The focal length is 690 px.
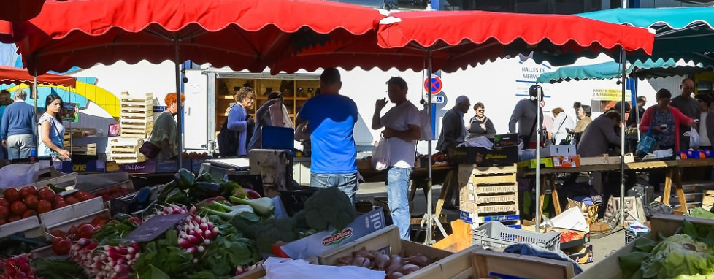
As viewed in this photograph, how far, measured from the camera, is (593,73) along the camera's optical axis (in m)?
15.8

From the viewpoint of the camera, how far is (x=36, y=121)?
1130 centimetres

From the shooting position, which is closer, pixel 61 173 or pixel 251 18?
pixel 251 18

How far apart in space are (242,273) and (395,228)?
102 centimetres

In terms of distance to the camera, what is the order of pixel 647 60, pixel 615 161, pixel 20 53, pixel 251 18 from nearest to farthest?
pixel 251 18
pixel 20 53
pixel 615 161
pixel 647 60

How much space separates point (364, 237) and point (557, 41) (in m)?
3.21

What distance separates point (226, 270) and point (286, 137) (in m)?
4.45

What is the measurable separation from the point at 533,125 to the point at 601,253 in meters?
6.87

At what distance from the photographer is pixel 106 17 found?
4975 millimetres

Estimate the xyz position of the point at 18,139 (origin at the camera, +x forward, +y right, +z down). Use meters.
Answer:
(10.67, -5.08, -0.01)

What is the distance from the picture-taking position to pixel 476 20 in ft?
20.1

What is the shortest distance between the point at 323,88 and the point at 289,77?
12112 mm

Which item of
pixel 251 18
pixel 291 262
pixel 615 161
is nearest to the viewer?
pixel 291 262

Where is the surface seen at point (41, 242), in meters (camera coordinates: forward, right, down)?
(4.41, -1.96, 0.64)

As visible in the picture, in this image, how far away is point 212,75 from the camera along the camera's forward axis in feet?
56.3

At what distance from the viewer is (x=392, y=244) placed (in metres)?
4.10

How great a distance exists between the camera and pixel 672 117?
977 cm

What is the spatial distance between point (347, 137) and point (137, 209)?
7.70ft

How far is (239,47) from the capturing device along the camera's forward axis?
8.49 m

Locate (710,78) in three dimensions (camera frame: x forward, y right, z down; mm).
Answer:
(22321, 11627, -2005)

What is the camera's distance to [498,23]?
6176 mm

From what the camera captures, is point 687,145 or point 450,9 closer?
point 687,145

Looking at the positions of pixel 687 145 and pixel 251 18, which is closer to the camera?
pixel 251 18
